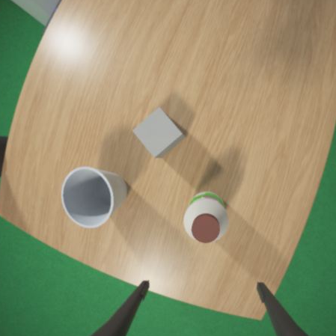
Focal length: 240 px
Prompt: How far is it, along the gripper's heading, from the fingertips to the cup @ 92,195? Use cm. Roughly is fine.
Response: approx. 21 cm

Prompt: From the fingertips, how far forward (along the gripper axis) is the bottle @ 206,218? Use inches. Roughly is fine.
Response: approx. 5 in

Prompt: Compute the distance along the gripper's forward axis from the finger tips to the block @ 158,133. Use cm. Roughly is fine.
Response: approx. 18 cm

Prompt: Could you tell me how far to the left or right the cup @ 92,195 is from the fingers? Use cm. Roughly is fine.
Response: 17 cm left

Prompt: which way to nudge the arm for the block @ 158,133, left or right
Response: left

